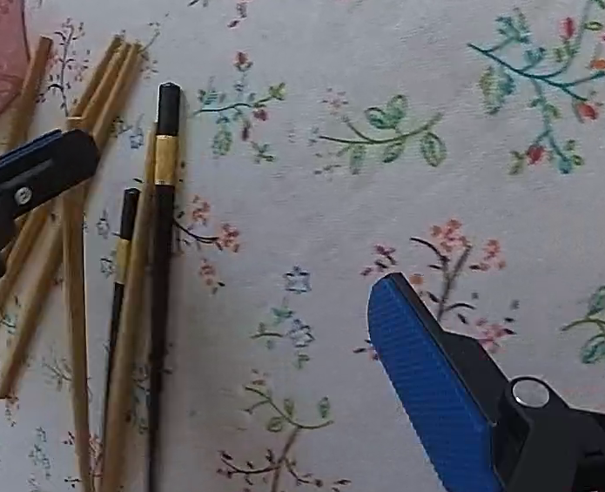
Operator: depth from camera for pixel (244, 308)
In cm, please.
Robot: 19.5
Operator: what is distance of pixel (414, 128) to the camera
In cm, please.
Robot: 15.7
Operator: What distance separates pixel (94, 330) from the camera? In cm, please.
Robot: 24.3
